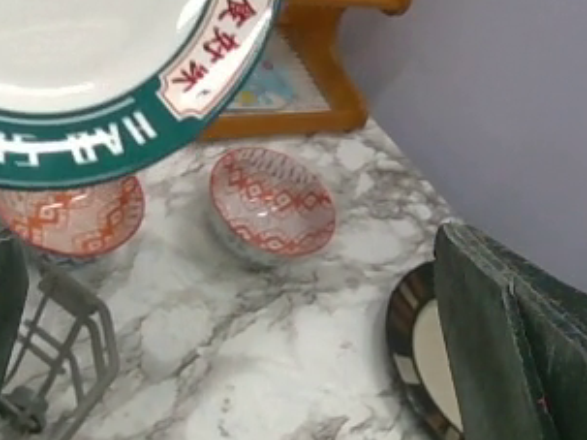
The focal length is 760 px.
Operator: Which sits in front relative to the camera, the spot at pixel (115, 171) or the spot at pixel (421, 338)?
Robot: The spot at pixel (115, 171), I think.
Operator: Does the spot at pixel (493, 231) lie farther from the camera than the spot at pixel (543, 10)? Return a boolean.
Robot: true
Operator: Estimate depth: the spot at pixel (272, 256).
Robot: It's about 64.1 cm away.
